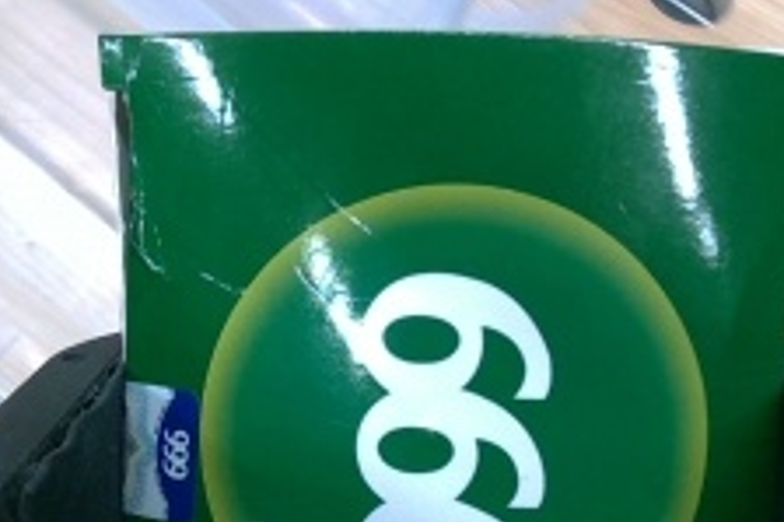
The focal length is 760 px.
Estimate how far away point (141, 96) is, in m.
0.08
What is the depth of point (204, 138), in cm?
7.9
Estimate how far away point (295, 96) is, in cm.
7.8
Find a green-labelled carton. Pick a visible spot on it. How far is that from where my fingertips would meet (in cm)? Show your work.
Where the fingertips would meet: at (423, 369), depth ≈ 11.2 cm
Green-labelled carton: at (463, 222), depth ≈ 7.9 cm
Forward = object depth - fingertip depth = 7.9 - 11.2 = -3.3 cm
Right of the fingertips ≈ 0.2 cm
Down from the fingertips ≈ -1.7 cm
Total distance = √(forward² + right² + down²) = √((-3.3)² + 0.2² + (-1.7)²) = 3.7 cm
